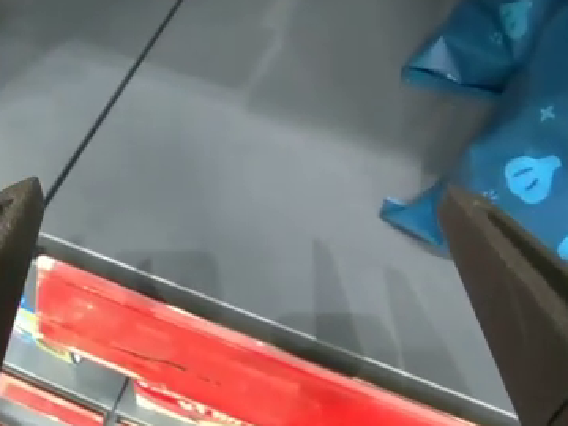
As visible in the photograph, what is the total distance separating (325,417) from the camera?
0.222 m

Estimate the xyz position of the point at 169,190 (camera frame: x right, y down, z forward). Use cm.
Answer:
(-5.6, -1.1, 24.5)

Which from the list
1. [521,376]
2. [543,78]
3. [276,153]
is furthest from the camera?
[276,153]

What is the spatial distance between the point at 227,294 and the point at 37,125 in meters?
0.132

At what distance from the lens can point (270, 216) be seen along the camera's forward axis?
9.82 inches

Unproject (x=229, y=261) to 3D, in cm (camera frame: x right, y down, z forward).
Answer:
(-2.5, 2.2, 23.2)

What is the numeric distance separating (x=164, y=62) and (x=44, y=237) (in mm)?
126

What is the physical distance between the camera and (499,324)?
4.12 inches

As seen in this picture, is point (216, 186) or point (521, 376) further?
point (216, 186)

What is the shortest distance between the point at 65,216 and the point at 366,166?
154 millimetres

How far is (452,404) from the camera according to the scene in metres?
0.221

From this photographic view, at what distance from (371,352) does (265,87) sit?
0.510 feet

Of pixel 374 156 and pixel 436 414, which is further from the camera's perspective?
pixel 374 156

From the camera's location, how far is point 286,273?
0.771ft

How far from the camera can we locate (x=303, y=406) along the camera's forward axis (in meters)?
0.222

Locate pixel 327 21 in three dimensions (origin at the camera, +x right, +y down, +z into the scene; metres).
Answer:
(0.026, -0.122, 0.334)

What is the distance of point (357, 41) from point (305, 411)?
221 mm

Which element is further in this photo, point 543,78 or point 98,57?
point 98,57

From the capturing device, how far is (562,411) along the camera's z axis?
8.7 centimetres

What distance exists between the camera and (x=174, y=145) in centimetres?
26.0

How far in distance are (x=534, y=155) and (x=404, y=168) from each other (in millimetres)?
76

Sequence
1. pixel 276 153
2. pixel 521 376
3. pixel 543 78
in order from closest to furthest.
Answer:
pixel 521 376
pixel 543 78
pixel 276 153

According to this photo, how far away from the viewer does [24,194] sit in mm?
104
